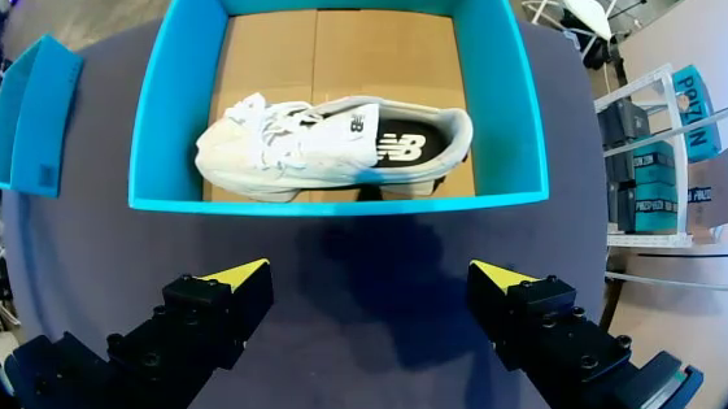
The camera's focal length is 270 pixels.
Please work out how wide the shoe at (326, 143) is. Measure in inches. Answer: 3.1
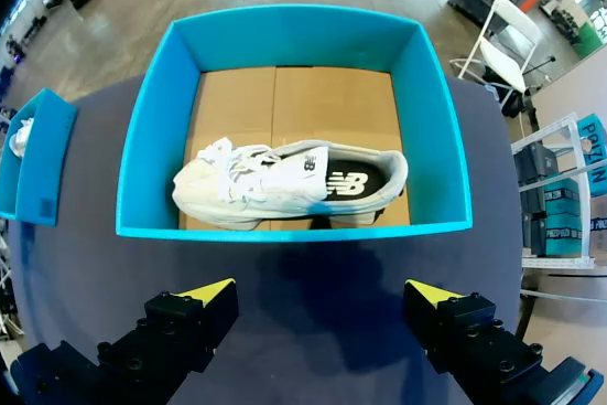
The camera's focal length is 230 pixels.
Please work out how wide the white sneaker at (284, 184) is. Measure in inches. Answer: 3.1
